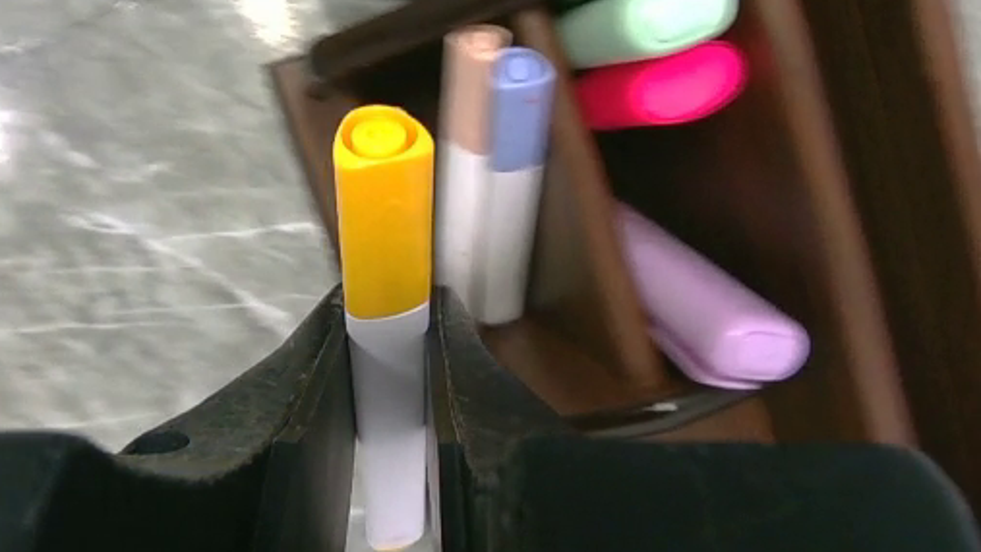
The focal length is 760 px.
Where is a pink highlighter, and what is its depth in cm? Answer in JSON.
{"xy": [682, 86], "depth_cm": 15.6}
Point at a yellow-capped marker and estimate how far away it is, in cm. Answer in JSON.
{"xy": [380, 152], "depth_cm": 9.1}
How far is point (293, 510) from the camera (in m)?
0.07
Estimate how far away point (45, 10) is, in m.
0.25
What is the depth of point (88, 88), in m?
0.25
